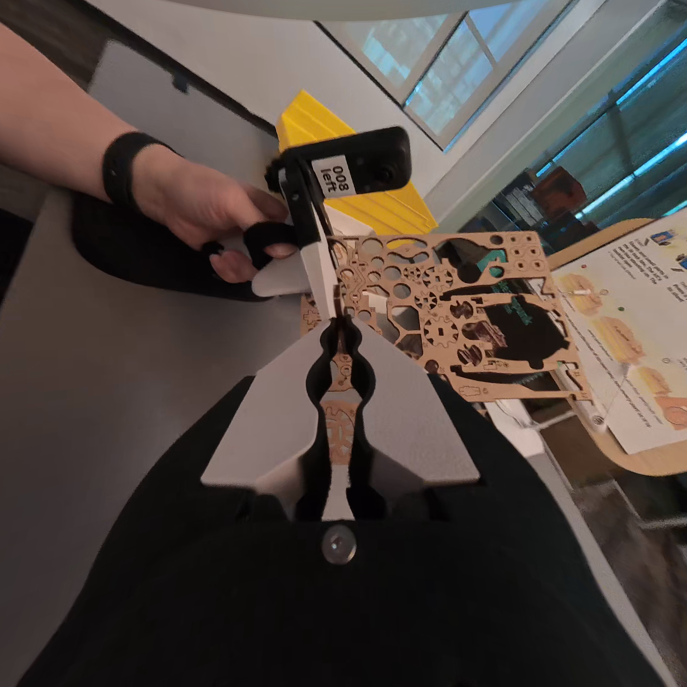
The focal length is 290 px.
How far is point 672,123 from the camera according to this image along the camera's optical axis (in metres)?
3.389

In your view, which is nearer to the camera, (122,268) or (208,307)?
(122,268)

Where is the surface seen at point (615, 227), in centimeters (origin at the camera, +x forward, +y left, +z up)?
(46.0, -43.4, 18.5)

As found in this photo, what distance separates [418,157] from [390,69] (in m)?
0.805

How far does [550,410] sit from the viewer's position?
2.208 m

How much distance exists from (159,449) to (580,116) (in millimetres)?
4134

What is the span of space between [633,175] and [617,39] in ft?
7.880

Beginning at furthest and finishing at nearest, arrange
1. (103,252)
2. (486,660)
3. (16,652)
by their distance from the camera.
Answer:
1. (103,252)
2. (16,652)
3. (486,660)

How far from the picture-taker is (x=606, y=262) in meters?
0.451

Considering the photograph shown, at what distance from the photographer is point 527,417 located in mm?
589

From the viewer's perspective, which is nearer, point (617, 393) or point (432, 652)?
point (432, 652)

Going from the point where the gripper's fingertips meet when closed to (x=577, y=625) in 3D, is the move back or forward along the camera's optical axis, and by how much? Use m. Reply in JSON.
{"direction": "back", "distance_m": 0.111}

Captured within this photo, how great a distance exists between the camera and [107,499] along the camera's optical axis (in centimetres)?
16.8

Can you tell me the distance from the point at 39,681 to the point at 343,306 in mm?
169

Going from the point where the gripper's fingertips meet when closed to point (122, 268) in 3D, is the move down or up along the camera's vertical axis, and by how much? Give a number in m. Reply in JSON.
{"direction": "up", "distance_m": 0.048}

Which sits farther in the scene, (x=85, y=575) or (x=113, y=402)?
(x=113, y=402)

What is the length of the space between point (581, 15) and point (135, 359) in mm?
4007

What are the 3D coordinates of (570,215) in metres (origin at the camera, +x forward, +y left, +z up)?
(3.322, -2.616, 1.478)

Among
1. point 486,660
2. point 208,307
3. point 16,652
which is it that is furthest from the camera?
point 208,307

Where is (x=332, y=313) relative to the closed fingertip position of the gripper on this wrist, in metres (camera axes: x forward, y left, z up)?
(0.028, 0.005, 0.005)

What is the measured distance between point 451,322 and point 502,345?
33mm

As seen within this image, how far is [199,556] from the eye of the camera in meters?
0.049

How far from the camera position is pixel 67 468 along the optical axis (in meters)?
0.165

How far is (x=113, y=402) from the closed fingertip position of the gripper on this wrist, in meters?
0.168

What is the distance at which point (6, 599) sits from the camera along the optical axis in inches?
5.19

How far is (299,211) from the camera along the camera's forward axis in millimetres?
190

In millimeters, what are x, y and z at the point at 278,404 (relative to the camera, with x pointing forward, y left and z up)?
(84, 19, -18)
